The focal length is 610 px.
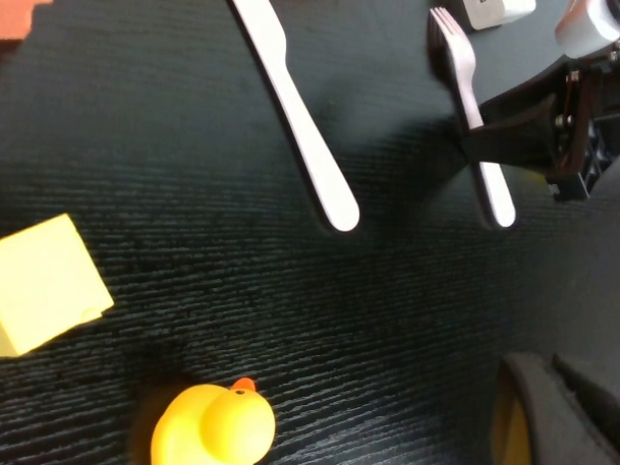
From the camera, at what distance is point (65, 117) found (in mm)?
276

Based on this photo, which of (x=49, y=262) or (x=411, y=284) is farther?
(x=411, y=284)

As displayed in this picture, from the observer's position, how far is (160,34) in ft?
1.042

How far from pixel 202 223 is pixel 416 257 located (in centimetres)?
15.9

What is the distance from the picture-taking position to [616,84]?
33.1 centimetres

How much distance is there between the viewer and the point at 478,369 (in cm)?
41.7

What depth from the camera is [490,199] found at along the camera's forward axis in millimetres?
471

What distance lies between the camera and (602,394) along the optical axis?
0.313 ft

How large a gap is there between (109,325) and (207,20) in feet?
0.574

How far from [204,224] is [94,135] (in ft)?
0.215

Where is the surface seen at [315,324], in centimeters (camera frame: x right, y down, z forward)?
(0.3, 5.1, 33.8)

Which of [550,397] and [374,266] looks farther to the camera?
[374,266]

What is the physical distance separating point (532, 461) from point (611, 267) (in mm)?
557

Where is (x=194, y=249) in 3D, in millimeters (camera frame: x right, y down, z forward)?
(-56, 9, 301)

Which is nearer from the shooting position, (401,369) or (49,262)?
(49,262)

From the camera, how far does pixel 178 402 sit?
10.52 inches

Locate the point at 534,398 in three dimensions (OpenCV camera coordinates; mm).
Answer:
(34, 25, 93)

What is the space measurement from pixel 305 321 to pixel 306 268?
0.098 ft

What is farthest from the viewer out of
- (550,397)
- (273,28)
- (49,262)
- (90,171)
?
(273,28)

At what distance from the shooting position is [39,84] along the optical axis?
10.68 inches

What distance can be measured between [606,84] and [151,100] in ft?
0.780

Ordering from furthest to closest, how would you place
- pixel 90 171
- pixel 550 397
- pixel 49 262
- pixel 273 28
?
pixel 273 28
pixel 90 171
pixel 49 262
pixel 550 397

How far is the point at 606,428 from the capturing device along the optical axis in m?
0.084
